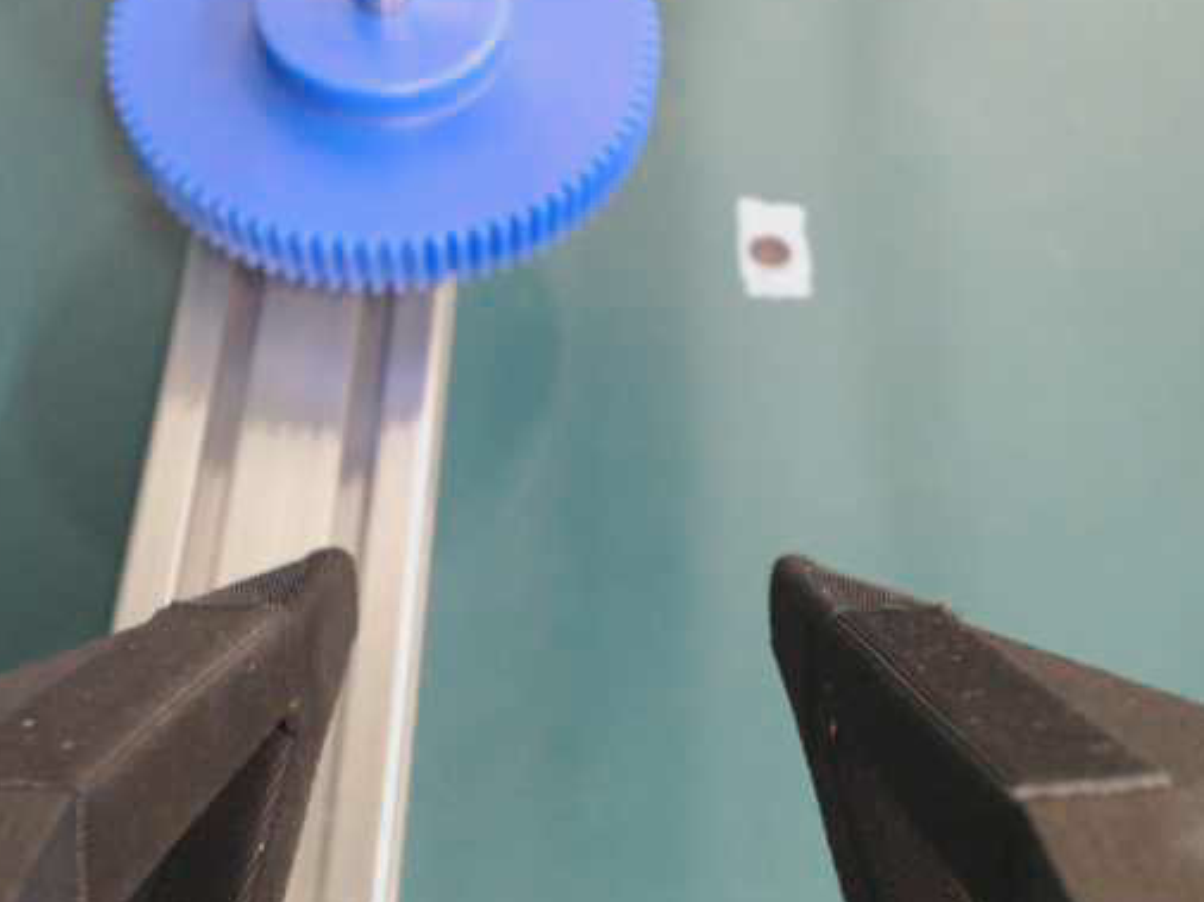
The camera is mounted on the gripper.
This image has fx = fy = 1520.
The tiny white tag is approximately 19 mm in width.
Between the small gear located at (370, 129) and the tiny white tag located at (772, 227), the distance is 123 mm.
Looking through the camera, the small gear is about 327 mm away.
